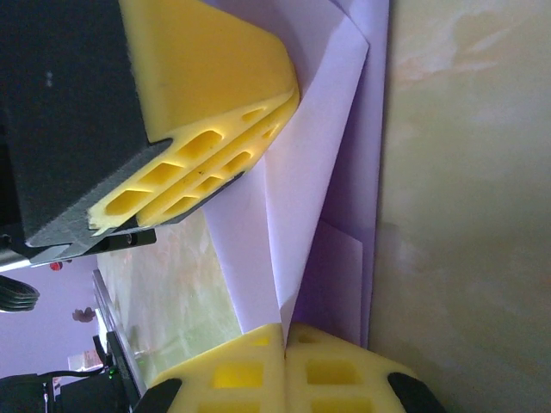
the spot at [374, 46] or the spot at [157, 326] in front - The spot at [374, 46]
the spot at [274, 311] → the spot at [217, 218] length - 0.047 m
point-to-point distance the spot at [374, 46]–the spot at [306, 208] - 0.040 m
